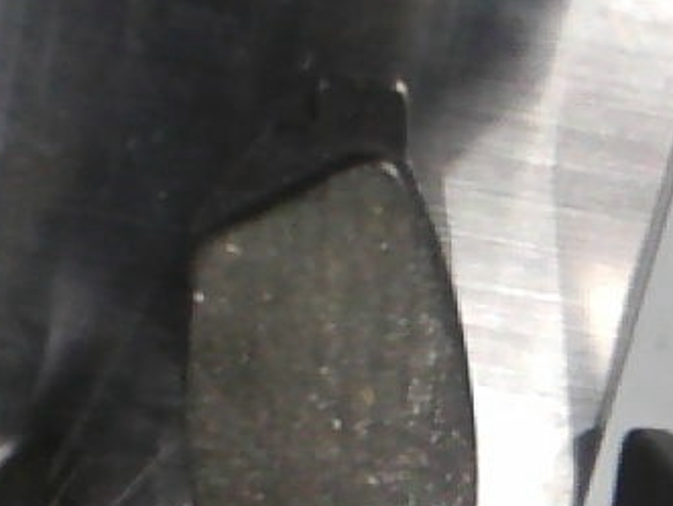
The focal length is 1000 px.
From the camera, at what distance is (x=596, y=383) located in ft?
0.42

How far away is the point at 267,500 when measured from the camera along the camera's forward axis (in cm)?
11.9

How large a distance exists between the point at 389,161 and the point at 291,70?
1.7cm

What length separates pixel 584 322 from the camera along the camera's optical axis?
0.13 metres

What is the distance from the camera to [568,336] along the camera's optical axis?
126 millimetres

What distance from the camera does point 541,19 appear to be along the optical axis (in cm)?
11.7

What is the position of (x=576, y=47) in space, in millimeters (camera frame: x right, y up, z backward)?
(28, 24, -118)

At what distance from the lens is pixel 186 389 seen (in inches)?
4.63

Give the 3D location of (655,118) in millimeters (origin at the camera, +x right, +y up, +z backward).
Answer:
(38, 16, -121)

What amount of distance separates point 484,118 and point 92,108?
0.05 meters

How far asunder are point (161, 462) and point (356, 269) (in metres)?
0.04

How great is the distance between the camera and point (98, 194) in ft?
0.40

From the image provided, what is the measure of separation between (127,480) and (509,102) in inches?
2.70

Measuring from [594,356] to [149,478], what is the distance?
2.34 inches

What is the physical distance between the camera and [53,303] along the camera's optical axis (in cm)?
12.5

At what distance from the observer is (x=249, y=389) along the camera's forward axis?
0.12m

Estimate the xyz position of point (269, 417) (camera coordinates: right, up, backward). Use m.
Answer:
(-0.008, -0.019, -0.117)

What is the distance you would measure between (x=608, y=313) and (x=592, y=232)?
0.01 meters
